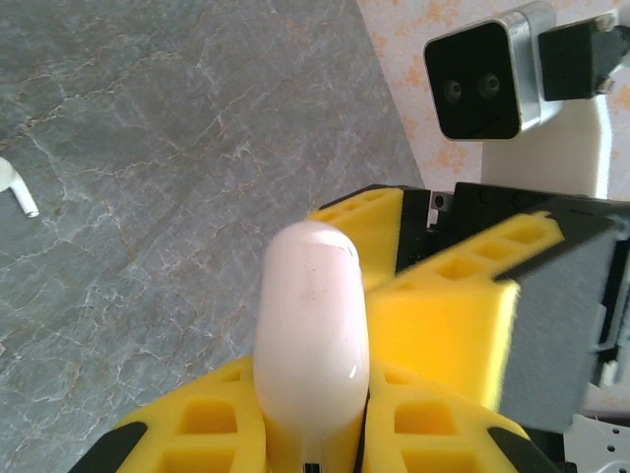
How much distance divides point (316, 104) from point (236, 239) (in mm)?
205

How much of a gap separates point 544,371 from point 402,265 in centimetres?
8.3

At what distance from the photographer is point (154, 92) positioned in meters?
0.28

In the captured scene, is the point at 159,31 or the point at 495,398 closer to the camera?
the point at 495,398

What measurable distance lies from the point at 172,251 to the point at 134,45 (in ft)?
0.48

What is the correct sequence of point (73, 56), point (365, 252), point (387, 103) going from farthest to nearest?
point (387, 103)
point (73, 56)
point (365, 252)

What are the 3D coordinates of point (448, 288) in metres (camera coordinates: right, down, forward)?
(0.033, 0.012, 0.092)

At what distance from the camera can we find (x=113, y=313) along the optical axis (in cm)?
22.6

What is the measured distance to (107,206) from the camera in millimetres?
235

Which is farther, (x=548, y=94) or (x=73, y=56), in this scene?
(x=73, y=56)

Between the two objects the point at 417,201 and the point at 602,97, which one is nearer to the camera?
the point at 602,97

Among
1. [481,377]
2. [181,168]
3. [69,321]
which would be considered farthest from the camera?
[181,168]

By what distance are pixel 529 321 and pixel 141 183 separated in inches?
9.34

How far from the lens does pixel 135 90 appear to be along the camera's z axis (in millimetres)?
264

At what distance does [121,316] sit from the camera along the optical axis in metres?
0.23

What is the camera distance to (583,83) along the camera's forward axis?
125 millimetres

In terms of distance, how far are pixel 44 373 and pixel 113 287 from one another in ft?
0.18

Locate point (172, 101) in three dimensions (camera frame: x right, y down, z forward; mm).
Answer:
(-102, -101, 286)

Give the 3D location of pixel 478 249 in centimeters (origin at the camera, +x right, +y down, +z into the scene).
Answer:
(4.7, 0.3, 10.7)

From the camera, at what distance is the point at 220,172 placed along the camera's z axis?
307mm

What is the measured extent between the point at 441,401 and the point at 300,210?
12.23 inches

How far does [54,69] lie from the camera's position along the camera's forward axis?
0.743 feet

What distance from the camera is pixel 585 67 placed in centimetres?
12.3
